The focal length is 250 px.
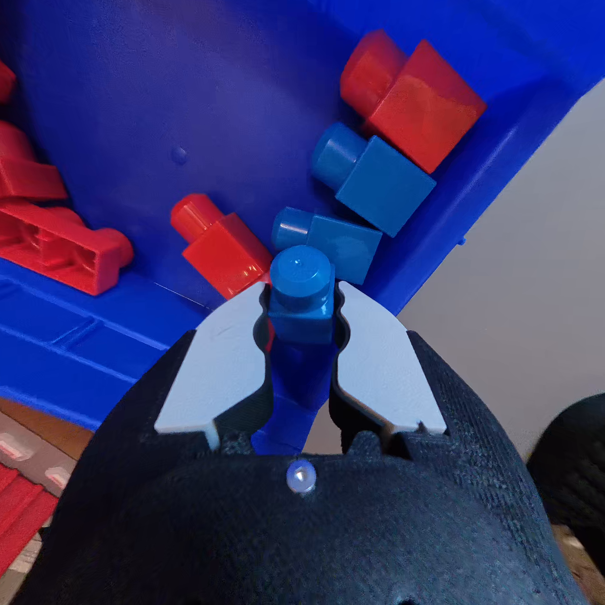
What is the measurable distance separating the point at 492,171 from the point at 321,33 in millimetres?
103

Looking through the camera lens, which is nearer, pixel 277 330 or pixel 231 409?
pixel 231 409

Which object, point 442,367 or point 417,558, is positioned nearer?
point 417,558

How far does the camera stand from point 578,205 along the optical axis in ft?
0.48

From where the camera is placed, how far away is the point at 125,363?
14.0 centimetres

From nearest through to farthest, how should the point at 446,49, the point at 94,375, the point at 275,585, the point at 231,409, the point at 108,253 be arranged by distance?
the point at 275,585 → the point at 231,409 → the point at 446,49 → the point at 94,375 → the point at 108,253

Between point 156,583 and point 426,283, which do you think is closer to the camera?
point 156,583

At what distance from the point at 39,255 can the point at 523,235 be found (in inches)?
11.91

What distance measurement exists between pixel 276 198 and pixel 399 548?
0.523ft

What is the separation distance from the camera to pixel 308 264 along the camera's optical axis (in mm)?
109

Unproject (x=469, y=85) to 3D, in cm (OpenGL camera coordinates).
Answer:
(7.3, 9.4, -11.0)

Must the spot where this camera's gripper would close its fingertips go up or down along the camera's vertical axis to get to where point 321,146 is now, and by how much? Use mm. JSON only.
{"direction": "up", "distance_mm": 67}

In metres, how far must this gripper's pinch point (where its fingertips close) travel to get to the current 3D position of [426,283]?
0.09

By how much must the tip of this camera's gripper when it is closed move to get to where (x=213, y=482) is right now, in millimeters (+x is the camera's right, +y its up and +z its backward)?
(-17, -43, 96)

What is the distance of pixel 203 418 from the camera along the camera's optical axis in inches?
2.52

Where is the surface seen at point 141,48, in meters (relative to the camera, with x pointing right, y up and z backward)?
(-0.082, 0.130, -0.130)

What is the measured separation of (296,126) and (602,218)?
187 millimetres

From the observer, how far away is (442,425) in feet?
0.21

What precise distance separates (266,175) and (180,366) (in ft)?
0.40

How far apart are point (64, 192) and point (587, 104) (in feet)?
0.98

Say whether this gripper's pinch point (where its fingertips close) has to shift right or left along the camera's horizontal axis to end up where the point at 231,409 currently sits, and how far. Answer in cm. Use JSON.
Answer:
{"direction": "left", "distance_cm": 1.8}

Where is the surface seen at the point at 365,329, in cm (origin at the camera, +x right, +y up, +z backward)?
(2.3, -1.0, -9.4)

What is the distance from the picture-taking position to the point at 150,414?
65 mm

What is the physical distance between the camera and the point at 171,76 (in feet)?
0.44

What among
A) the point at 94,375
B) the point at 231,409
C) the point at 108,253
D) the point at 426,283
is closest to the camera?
the point at 231,409

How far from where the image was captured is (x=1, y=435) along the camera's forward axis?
0.26 m

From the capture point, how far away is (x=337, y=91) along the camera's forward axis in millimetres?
131
